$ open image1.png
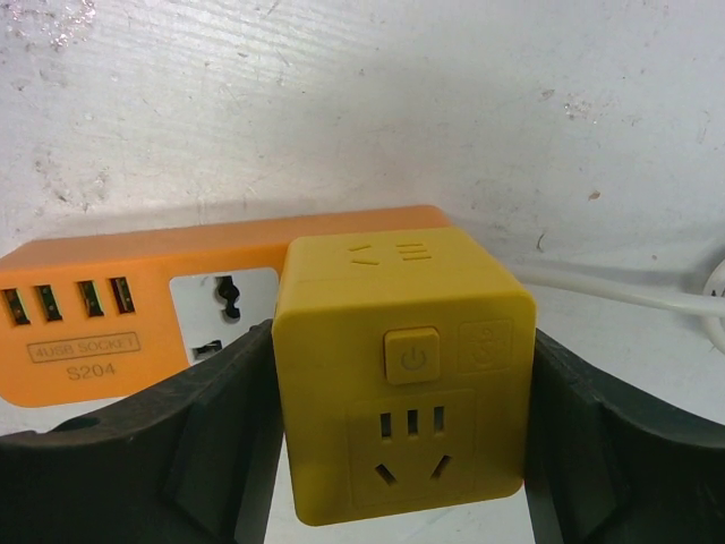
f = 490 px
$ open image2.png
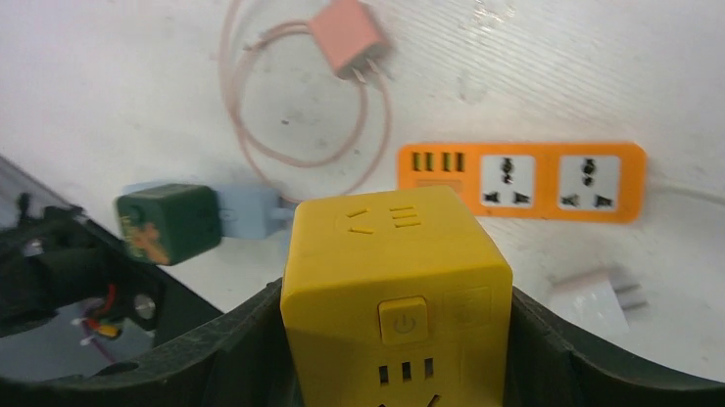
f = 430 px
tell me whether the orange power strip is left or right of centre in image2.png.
right
